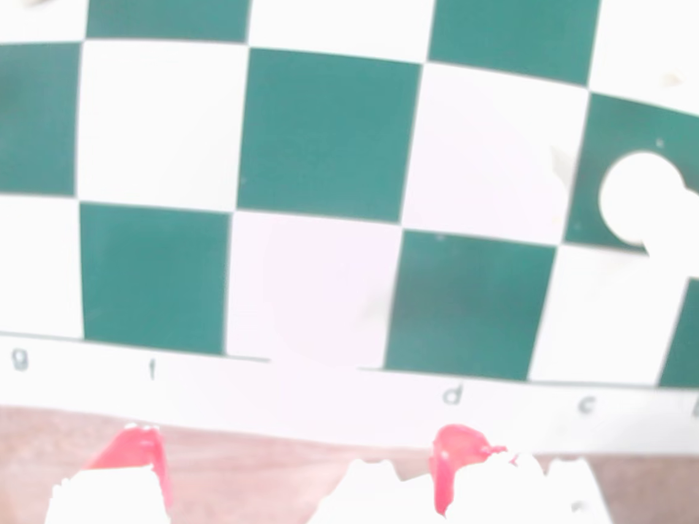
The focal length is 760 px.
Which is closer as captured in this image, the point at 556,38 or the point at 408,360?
the point at 556,38

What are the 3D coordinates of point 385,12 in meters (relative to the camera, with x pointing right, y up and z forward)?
(0.007, 0.052, 0.151)

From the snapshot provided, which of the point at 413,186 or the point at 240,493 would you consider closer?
the point at 413,186

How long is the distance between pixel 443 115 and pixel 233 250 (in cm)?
5.5

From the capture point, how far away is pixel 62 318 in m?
0.17

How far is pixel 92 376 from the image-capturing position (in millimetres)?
179

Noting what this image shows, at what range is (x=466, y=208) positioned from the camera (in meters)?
0.17

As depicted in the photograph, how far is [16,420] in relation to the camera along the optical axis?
18.5 centimetres

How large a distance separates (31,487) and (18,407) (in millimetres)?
28

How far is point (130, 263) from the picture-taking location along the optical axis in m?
0.17

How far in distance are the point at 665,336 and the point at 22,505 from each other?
188 millimetres

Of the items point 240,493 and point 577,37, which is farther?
point 240,493

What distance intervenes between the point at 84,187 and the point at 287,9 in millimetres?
60

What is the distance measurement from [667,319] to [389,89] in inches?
3.58

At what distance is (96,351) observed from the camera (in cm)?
17.7

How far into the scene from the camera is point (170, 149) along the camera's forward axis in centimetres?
16.0

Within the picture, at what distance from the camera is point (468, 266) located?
0.17 metres

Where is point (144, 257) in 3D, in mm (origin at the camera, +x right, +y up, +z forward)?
(-47, 1, 169)

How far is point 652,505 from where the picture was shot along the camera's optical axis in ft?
0.66

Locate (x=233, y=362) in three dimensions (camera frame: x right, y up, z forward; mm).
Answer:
(-28, -24, 179)

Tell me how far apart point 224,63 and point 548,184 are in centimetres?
7.6
